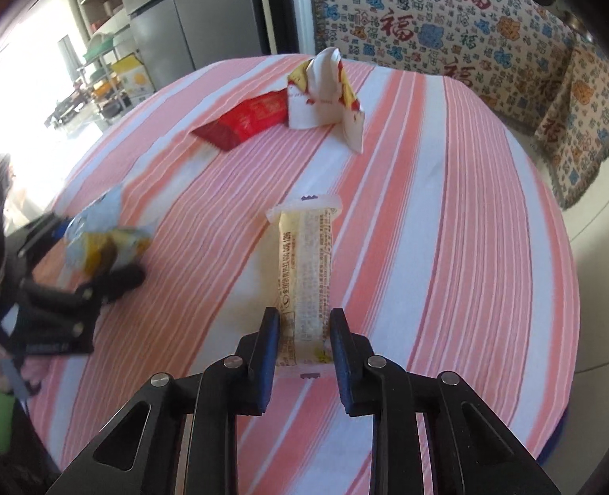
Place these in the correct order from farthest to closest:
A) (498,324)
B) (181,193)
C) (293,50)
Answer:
(293,50) → (181,193) → (498,324)

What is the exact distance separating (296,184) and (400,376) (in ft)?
0.422

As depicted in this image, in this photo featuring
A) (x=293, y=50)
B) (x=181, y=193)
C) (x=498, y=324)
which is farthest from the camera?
(x=293, y=50)

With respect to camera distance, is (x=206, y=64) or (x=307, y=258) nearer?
(x=307, y=258)

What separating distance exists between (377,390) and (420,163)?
15.8 cm

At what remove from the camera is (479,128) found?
0.181m

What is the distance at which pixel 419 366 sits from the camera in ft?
0.316

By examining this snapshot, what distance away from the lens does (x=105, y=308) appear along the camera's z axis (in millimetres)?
121

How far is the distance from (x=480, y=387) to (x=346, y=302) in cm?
8.7

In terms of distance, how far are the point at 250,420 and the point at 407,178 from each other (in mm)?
171

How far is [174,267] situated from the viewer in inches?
5.23

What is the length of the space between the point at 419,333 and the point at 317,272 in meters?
0.059

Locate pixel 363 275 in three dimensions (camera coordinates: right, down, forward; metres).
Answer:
(0.030, 0.014, 0.122)

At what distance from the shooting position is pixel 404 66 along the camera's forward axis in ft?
2.116

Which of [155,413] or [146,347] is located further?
[146,347]

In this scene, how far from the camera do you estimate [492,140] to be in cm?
17.2

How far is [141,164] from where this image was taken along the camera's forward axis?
0.194 meters

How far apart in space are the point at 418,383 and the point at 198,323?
0.106m

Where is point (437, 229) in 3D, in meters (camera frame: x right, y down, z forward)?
(0.080, -0.011, 0.132)

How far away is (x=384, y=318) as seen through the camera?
0.110 meters

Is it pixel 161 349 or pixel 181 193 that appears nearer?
pixel 161 349

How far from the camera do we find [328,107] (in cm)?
17.9

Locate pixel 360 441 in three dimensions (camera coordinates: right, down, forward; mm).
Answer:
(25, 86, 81)
